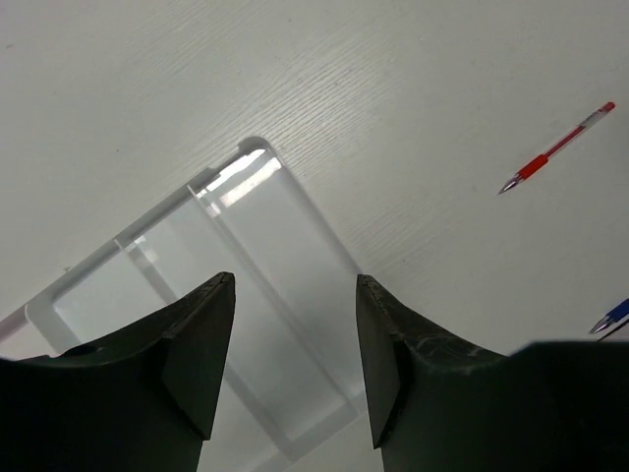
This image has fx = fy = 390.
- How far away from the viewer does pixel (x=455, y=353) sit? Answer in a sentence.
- Pixel (x=455, y=353) sits 7.3 centimeters from the camera.
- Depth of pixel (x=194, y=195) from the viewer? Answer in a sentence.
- The picture puts pixel (x=194, y=195) at a depth of 36.6 centimeters.
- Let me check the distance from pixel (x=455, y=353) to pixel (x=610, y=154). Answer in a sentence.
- The distance separating pixel (x=455, y=353) and pixel (x=610, y=154) is roughly 42.4 centimeters.
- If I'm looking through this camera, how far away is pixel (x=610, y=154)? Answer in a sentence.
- The distance between the camera and pixel (x=610, y=154) comes out to 37.9 centimeters.
